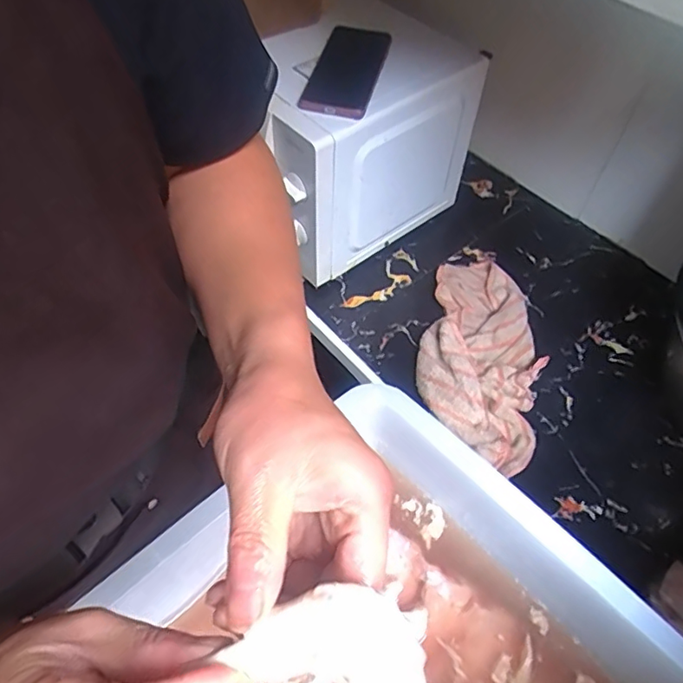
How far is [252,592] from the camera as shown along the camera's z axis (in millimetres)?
205

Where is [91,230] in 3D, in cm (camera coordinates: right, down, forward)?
(-11.1, -4.9, 24.4)

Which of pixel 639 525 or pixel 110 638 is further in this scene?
pixel 639 525

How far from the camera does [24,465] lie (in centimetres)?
24.0

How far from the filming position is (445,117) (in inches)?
28.44

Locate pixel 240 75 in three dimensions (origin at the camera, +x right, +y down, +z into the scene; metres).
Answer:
(-0.062, -0.162, 0.337)

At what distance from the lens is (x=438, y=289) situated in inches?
30.66

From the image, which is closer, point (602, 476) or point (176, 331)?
point (176, 331)

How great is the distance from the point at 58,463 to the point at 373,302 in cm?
55.7

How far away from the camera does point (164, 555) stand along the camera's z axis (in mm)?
354

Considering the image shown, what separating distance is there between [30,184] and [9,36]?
0.051 meters

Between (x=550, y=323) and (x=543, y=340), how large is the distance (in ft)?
0.097

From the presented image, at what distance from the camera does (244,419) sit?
0.237 m

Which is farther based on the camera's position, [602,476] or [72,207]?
[602,476]

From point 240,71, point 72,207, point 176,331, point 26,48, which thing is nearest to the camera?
point 26,48

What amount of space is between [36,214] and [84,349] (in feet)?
0.209

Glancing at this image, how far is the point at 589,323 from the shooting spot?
2.407 feet

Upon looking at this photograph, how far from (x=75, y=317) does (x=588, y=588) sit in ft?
1.341

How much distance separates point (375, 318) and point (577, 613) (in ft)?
1.401

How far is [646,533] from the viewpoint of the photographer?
0.572 m

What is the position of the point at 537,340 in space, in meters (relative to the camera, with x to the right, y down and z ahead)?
(0.259, -0.002, 0.728)

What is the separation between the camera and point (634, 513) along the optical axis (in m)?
0.584

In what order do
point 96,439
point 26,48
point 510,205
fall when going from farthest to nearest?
1. point 510,205
2. point 96,439
3. point 26,48
